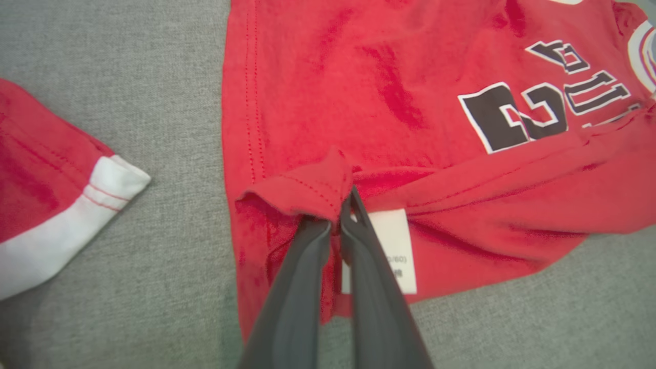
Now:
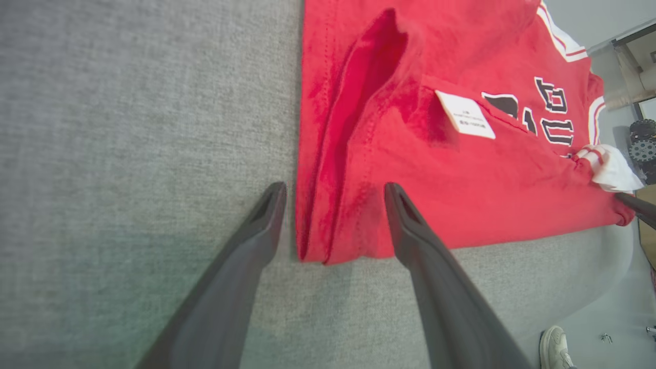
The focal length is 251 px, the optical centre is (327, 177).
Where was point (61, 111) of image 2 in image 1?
out of view
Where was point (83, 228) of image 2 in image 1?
out of view
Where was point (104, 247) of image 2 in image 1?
out of view
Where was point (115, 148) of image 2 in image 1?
out of view
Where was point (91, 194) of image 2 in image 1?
out of view
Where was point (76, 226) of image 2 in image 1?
out of view
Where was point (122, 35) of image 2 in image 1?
out of view
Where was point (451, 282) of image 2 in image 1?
on the gripper
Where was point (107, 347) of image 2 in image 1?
out of view
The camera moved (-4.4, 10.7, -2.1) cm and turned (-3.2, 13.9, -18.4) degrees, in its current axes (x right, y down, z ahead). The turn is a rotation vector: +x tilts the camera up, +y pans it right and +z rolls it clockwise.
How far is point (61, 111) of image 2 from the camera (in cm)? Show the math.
Same point in image 1: out of view, so can't triangulate
Estimated depth ≈ 7.1 cm
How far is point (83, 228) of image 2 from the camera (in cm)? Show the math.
Same point in image 1: out of view, so can't triangulate
Estimated depth ≈ 7.2 cm
